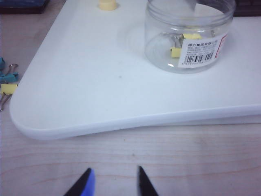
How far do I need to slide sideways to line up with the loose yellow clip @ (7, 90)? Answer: Left 184 mm
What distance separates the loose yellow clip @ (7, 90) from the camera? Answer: 282 mm
